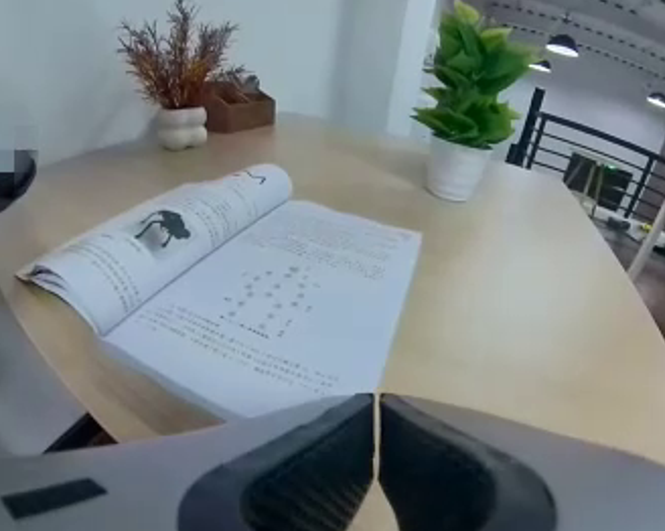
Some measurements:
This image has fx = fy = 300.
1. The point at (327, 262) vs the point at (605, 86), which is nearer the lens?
The point at (327, 262).
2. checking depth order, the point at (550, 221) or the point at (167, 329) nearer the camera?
The point at (167, 329).
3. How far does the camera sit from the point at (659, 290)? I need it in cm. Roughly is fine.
161 centimeters.
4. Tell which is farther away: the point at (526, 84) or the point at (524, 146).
The point at (526, 84).
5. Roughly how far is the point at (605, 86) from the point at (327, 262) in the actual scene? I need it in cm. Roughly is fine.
563 centimeters.
